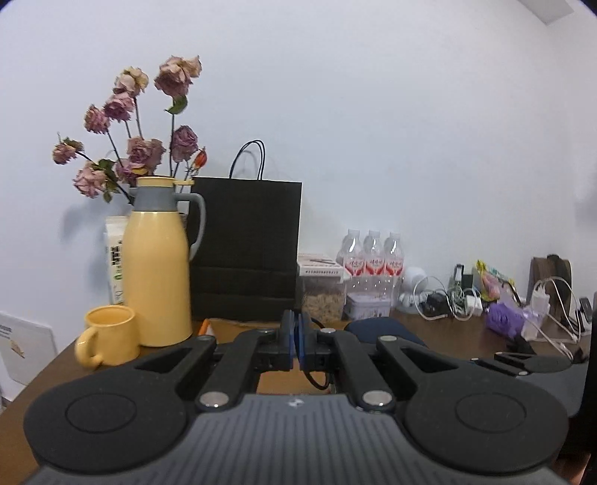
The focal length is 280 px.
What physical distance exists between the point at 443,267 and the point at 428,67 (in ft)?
2.227

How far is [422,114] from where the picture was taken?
73.4cm

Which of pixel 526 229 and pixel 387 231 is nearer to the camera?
pixel 387 231

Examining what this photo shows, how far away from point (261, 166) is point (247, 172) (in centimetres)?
4.1

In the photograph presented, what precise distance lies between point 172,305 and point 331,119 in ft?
1.991

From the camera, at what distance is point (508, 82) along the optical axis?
30.07 inches

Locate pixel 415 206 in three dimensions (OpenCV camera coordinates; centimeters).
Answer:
(35.3, -12.7, 77.4)

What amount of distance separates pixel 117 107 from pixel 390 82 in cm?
73.7

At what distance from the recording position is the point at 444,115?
2.444ft

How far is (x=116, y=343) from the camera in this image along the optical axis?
363 mm

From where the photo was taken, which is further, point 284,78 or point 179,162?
point 284,78

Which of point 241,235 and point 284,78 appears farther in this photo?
point 284,78

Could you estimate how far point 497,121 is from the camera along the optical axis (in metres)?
0.779

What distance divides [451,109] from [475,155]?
17.6 centimetres

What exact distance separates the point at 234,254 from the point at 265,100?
1.360 ft

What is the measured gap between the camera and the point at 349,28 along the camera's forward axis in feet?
2.152

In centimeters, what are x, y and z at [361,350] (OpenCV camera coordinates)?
(2.1, 3.3, 8.5)

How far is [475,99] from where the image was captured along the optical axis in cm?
75.2

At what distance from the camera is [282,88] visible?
666 mm

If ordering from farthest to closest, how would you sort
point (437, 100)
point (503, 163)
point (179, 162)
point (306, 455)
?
point (503, 163) → point (437, 100) → point (179, 162) → point (306, 455)

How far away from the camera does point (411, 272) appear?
74.8 cm

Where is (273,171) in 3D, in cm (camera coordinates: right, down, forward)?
(-6.0, -20.2, 70.0)

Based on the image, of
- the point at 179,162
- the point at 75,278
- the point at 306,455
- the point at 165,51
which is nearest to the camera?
the point at 306,455
